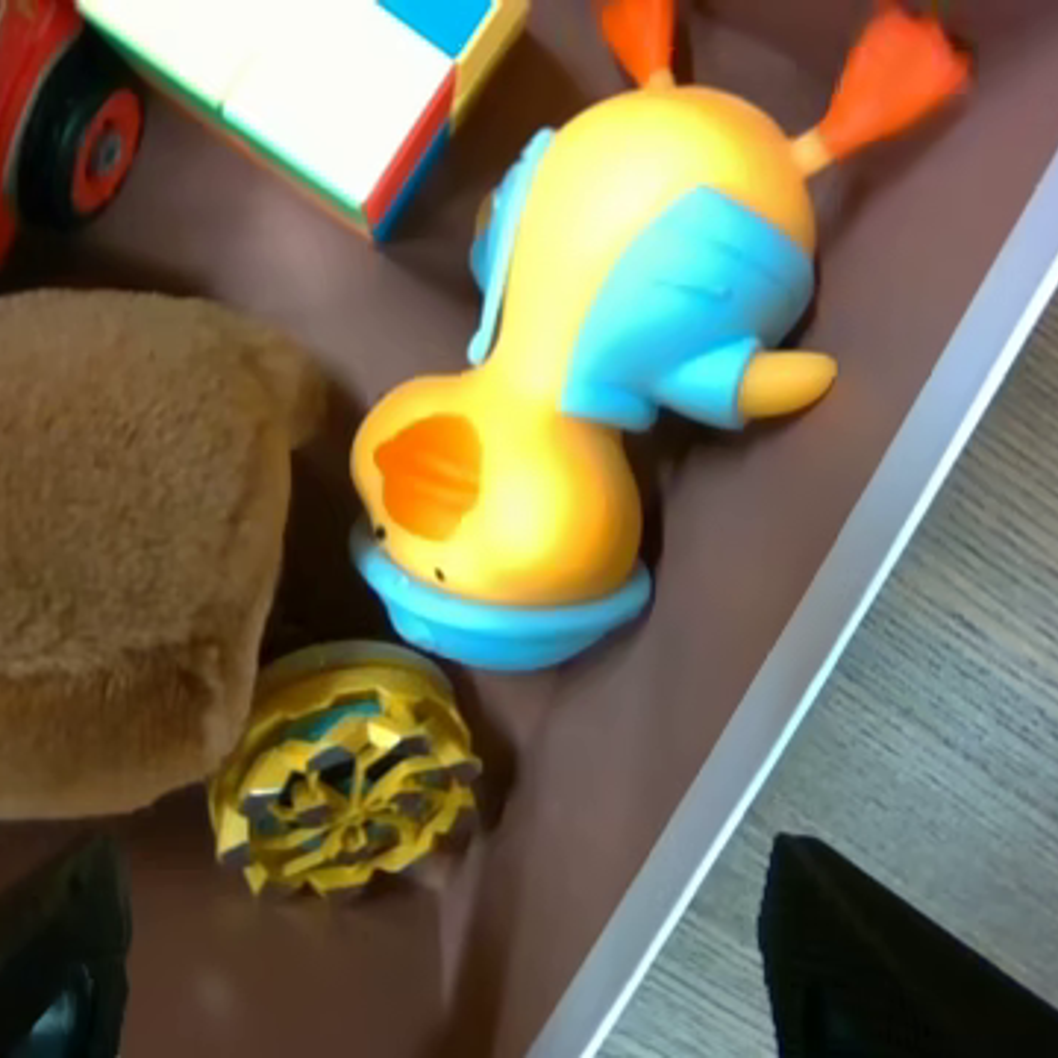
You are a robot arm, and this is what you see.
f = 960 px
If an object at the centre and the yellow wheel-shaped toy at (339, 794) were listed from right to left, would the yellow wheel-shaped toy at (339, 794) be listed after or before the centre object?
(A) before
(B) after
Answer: (B)
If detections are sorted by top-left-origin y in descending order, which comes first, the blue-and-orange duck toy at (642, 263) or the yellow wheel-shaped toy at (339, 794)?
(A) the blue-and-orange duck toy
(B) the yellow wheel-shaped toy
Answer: (B)
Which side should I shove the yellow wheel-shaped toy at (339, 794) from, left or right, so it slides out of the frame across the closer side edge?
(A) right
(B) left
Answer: (A)
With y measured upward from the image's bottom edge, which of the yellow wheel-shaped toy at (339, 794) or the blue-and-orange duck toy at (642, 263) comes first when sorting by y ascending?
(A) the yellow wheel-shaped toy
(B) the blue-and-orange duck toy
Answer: (A)
